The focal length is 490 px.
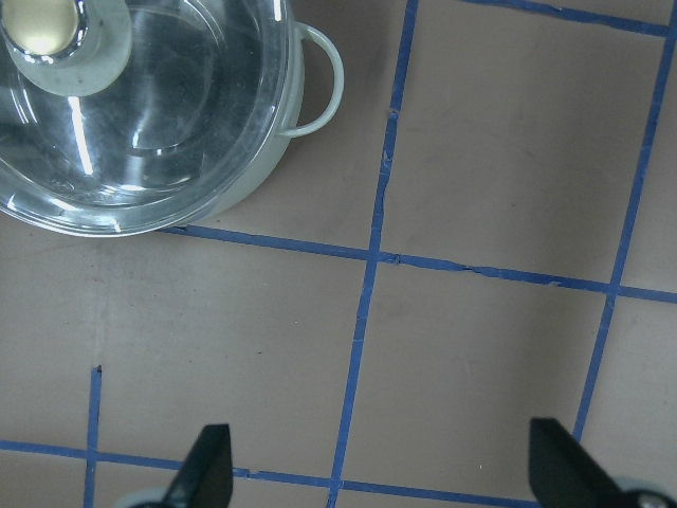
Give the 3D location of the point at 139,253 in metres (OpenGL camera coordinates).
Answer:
(-0.191, -0.002, -0.452)

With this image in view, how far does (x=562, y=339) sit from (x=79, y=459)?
492mm

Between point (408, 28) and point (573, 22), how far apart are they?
147 millimetres

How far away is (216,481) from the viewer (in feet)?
0.42

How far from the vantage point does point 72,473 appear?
48.6cm

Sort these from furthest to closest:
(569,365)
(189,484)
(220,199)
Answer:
(569,365) → (220,199) → (189,484)

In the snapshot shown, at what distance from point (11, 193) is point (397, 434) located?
1.281 ft

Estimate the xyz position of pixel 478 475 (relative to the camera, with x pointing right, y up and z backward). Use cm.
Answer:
(13.7, -23.1, -50.1)

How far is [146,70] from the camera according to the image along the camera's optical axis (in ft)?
1.20

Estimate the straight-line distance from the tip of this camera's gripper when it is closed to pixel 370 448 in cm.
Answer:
36.0

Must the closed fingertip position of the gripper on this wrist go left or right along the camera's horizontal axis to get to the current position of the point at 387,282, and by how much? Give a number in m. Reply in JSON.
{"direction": "right", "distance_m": 0.030}

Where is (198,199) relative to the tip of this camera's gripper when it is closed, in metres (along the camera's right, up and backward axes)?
(-0.107, 0.094, -0.160)

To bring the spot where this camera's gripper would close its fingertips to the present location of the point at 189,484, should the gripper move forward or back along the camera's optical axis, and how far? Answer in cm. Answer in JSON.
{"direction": "back", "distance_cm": 4.7}

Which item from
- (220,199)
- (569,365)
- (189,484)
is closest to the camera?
(189,484)

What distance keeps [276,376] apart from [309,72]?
0.935 ft

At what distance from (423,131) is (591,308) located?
0.782 feet

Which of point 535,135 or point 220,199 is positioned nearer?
point 220,199

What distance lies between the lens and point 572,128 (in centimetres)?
44.7

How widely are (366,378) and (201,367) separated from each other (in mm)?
160

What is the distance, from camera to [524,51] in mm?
435

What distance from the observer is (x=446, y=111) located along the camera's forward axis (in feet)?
1.45

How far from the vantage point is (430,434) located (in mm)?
492

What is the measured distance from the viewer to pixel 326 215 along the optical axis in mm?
453

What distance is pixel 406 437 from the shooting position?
49.1 centimetres

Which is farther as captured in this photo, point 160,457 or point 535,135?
point 160,457

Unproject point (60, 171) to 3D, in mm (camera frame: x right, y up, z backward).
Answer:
(-201, 56, -345)

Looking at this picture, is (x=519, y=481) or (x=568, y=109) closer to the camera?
(x=568, y=109)
